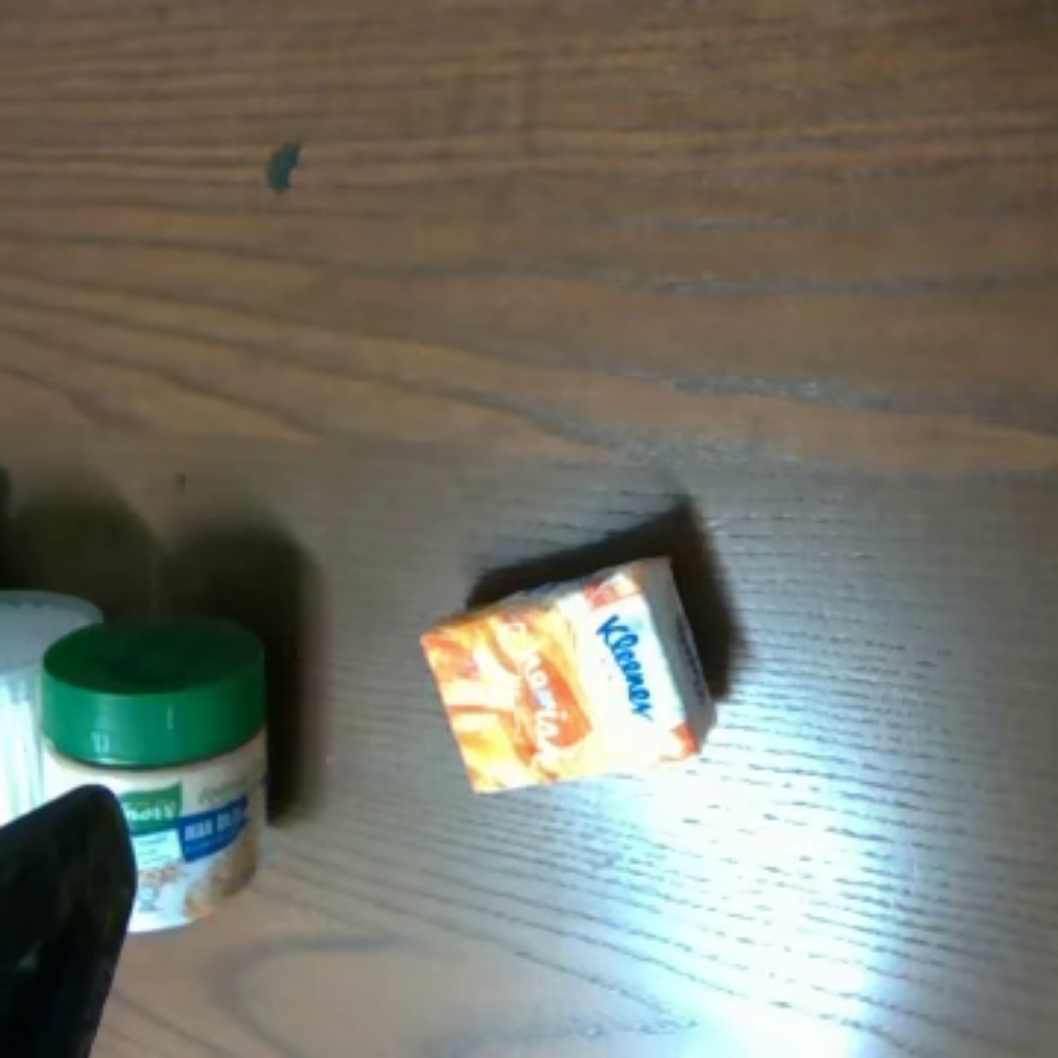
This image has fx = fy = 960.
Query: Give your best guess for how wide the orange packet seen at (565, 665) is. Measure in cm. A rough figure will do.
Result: My estimate is 5 cm.
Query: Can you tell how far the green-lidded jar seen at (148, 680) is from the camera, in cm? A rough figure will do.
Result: Roughly 28 cm from the viewpoint.
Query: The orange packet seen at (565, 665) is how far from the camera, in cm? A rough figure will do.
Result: Approximately 26 cm.
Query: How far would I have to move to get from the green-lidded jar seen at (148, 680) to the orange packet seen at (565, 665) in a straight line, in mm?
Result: approx 129 mm
